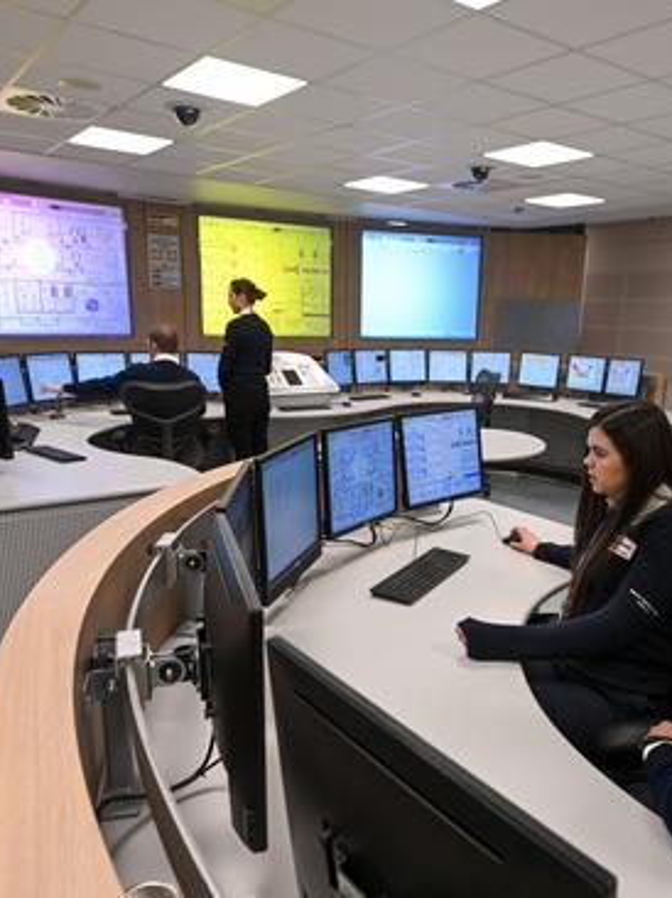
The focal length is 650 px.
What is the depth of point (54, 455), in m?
3.214
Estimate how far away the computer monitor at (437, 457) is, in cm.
220.5
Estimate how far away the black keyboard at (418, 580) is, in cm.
181.2
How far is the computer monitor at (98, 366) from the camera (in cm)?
493.0
